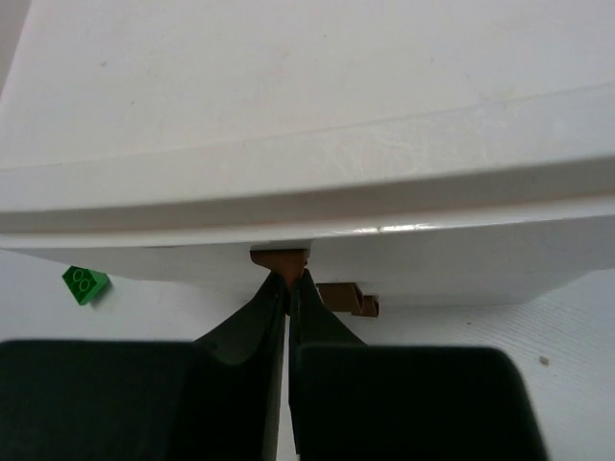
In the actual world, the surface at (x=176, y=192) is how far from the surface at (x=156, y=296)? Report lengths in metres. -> 0.33 metres
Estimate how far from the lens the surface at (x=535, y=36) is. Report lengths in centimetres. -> 9 centimetres
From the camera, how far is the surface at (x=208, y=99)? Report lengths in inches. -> 5 inches
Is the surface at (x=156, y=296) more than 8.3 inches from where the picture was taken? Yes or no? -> yes
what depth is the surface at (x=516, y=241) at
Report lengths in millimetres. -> 105 millimetres
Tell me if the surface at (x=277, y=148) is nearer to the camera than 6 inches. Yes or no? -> yes
